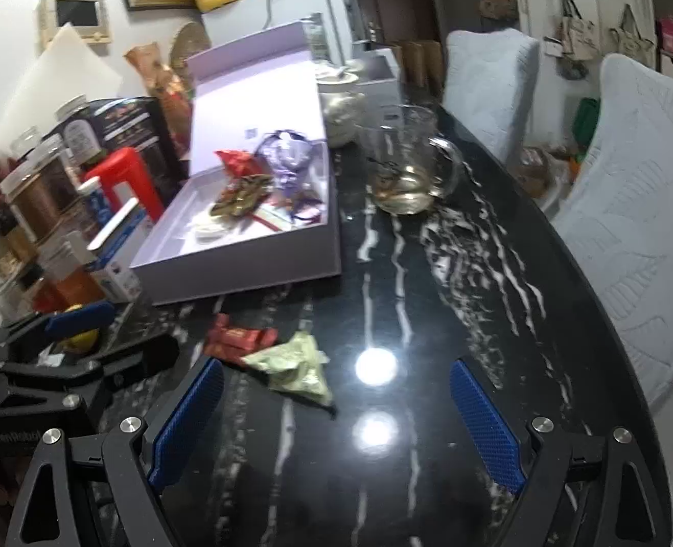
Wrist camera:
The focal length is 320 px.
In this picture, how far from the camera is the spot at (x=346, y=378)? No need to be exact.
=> Depth: 22 cm.
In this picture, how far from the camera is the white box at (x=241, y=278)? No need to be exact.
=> Depth: 30 cm.
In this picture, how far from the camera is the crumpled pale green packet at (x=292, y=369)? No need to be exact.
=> Depth: 21 cm.
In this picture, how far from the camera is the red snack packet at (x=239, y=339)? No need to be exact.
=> Depth: 25 cm.
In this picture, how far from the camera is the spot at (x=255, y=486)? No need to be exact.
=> Depth: 17 cm.
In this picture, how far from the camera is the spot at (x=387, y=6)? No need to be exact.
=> Depth: 270 cm.
